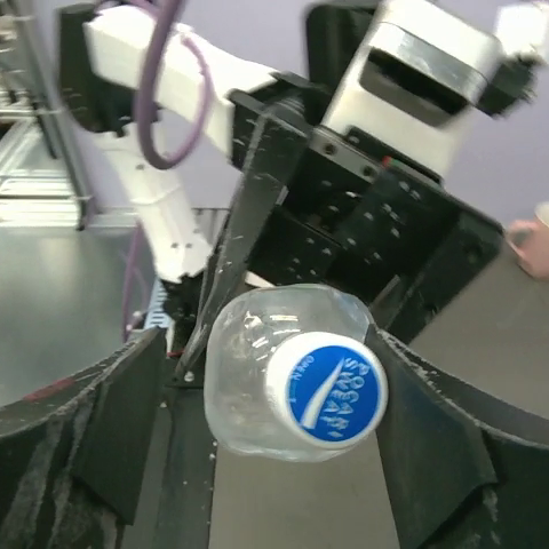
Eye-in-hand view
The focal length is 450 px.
[request] Tell me: does a rightward step of the gripper take it toward the blue-white label?
a) Yes
b) No
[reply] a
[request] Straight-line from the fingertips, is the bottle at most 1 inch away?
a) No
b) Yes
[reply] a
